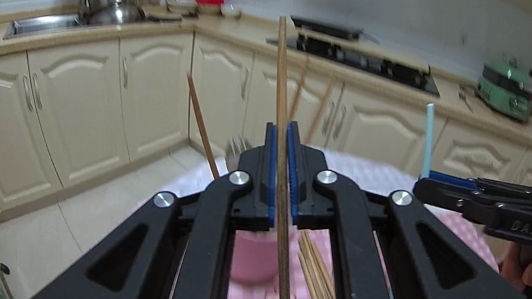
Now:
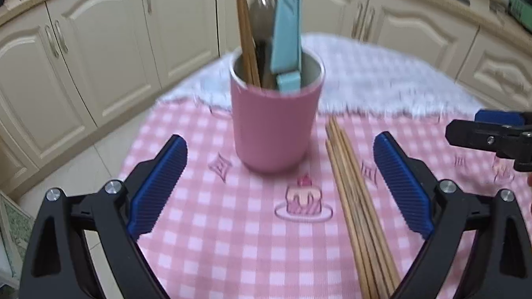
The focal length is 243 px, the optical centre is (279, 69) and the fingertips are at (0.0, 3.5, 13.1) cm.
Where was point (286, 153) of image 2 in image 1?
[265, 265]
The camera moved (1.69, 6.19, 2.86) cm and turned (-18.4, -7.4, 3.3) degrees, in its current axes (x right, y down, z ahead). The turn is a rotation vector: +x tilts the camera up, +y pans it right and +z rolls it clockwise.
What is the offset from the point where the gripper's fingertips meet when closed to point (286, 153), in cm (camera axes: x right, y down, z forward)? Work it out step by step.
Same point in image 1: (265, 265)
Lens distortion: too large to triangulate
Estimated depth ~ 21.6 cm
Right of the camera ~ 0.7 cm
Down from the camera ~ 7.8 cm
From the fingertips = (right, down, depth) - fingertips = (0.7, 7.8, 21.6) - (0.0, 3.5, 13.1) = (0.7, 4.3, 8.5) cm
Between the fingers? no
